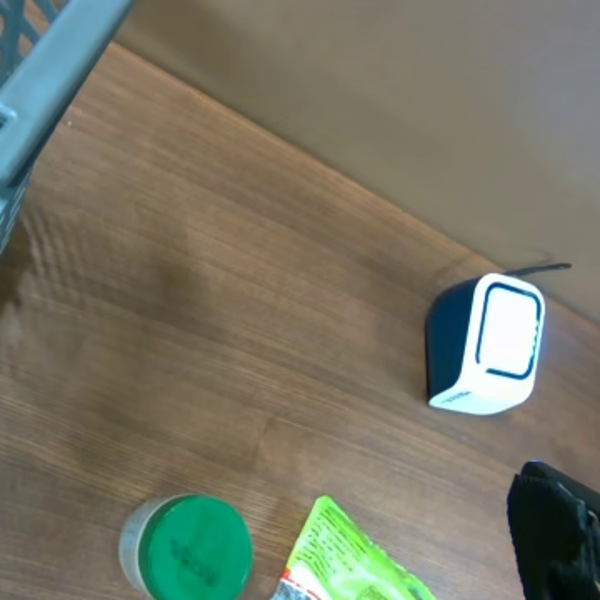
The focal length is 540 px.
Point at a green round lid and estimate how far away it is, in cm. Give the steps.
Position in the image: (195, 549)
Edges: (139, 547), (250, 547)
Span in the image = 250 - 139 = 111 px
Real span: about 6.8 cm
Depth = focal length * real span / span in the image = 540 * 6.8 / 111 = 33.1 cm
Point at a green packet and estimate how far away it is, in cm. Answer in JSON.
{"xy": [339, 567], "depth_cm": 41.4}
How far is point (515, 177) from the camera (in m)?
0.519
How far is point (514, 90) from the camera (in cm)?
44.0
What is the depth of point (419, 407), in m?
0.522
